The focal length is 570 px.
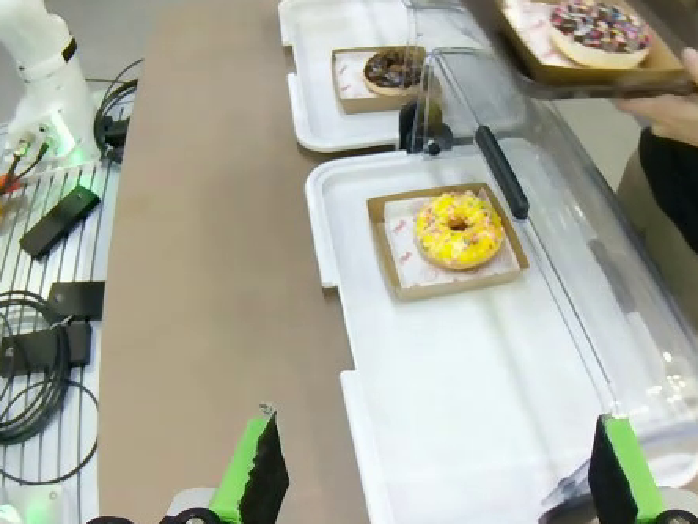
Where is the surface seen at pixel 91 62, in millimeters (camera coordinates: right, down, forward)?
(-1261, -958, 2475)

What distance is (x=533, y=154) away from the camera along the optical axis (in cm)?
43.2

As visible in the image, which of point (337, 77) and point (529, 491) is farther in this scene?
point (337, 77)

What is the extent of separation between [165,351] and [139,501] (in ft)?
0.51

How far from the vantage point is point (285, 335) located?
559 millimetres

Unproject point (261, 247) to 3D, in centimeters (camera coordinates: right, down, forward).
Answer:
(-9.7, -1.6, 63.2)

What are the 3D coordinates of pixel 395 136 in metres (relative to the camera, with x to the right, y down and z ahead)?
(0.056, -0.157, 0.704)

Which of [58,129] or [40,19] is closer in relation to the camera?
[40,19]

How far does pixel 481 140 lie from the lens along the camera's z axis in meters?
0.42

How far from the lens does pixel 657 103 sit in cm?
40.8

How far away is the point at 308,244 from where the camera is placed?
24.81 inches

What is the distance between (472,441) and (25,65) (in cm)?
89.7

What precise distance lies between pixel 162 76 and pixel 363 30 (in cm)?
34.1

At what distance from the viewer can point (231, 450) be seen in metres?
0.49

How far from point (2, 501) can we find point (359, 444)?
482 millimetres

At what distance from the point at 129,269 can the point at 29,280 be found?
317 millimetres

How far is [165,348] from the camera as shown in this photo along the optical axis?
0.56 meters

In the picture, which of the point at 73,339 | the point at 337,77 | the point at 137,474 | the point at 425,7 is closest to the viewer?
the point at 137,474

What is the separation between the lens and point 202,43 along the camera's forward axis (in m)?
0.93

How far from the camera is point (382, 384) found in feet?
1.67

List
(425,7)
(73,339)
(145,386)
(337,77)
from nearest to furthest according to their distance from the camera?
(145,386) → (425,7) → (73,339) → (337,77)

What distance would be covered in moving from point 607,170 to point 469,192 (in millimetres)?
1583

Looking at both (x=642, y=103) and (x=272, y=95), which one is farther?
(x=272, y=95)
